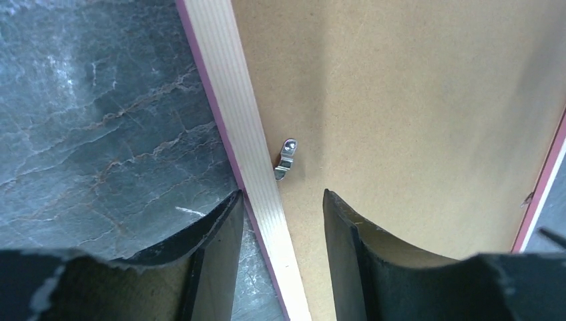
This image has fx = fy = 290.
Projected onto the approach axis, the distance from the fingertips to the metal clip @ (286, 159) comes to 1.9 cm.
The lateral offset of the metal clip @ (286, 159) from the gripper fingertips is 0.1 cm right.
